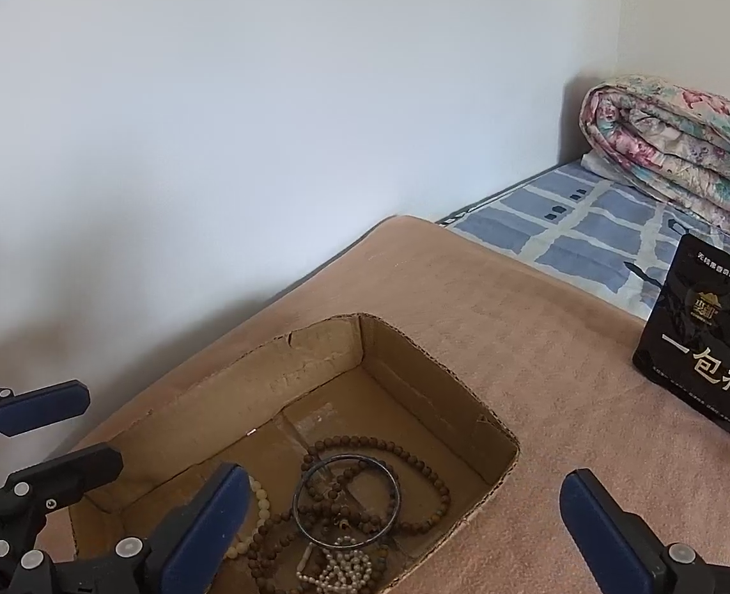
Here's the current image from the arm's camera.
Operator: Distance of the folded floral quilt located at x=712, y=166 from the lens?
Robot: 609 millimetres
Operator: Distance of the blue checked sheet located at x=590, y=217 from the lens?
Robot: 631 millimetres
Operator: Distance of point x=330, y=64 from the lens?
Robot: 363 millimetres
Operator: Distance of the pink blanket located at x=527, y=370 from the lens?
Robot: 327 millimetres
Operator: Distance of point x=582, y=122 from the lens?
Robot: 781 millimetres
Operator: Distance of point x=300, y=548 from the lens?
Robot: 208 millimetres
